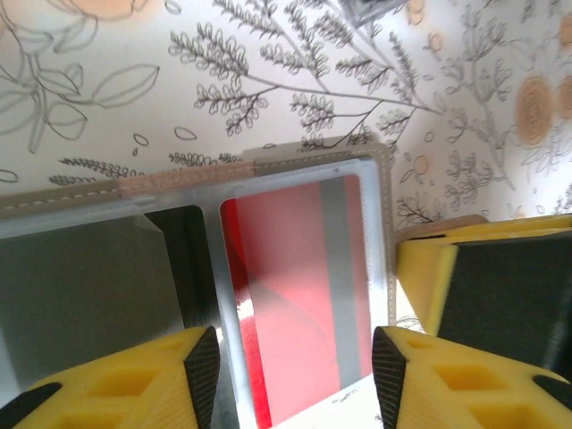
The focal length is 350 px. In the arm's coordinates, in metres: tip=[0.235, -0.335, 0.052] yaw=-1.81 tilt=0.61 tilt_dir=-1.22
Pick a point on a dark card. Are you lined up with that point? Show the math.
Dark card: at (174, 260)
Going straight down, the gripper lands at: (254, 309)
Offset right in the image ≈ -0.024 m
Offset up in the image ≈ 0.020 m
Image right, in the arm's axes = (cos(yaw), sin(yaw)) = (cos(-1.81), sin(-1.81)) = (-0.237, -0.972)
Image up, in the arm's axes = (-sin(yaw), cos(yaw)) = (0.972, -0.237)
Move = offset right × image right + offset up × image up = -0.024 × (-0.237, -0.972) + 0.020 × (0.972, -0.237) = (0.025, 0.019) m
Goal = tip + move = (0.235, -0.335) + (0.025, 0.019) = (0.260, -0.316) m
Length of the move = √(0.025² + 0.019²) = 0.031 m
Lined up (within 0.02 m)? 0.031 ≥ 0.02, so no
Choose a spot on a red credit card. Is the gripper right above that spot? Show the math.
Red credit card: at (295, 295)
Going straight down, the gripper lands at: (254, 309)
Offset right in the image ≈ 0.016 m
Offset up in the image ≈ 0.002 m
Image right, in the arm's axes = (cos(yaw), sin(yaw)) = (cos(-1.81), sin(-1.81)) = (-0.237, -0.972)
Image up, in the arm's axes = (-sin(yaw), cos(yaw)) = (0.972, -0.237)
Move = offset right × image right + offset up × image up = 0.016 × (-0.237, -0.972) + 0.002 × (0.972, -0.237) = (-0.002, -0.016) m
Goal = tip + move = (0.235, -0.335) + (-0.002, -0.016) = (0.233, -0.351) m
Length of the move = √((-0.002)² + (-0.016)²) = 0.016 m
Lined up (within 0.02 m)? 0.016 < 0.02, so yes
